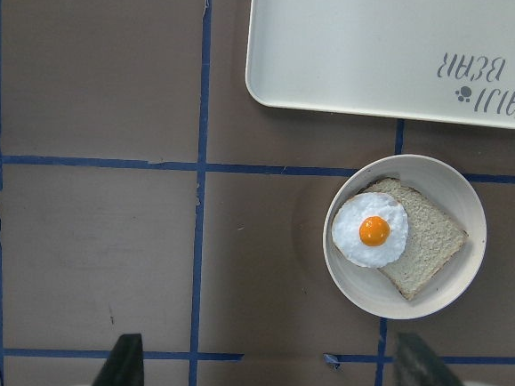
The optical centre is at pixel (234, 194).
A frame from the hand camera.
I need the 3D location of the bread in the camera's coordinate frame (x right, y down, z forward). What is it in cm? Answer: (24.7, 5.4, 50.0)
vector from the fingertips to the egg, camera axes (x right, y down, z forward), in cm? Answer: (14.6, -1.9, 32.1)
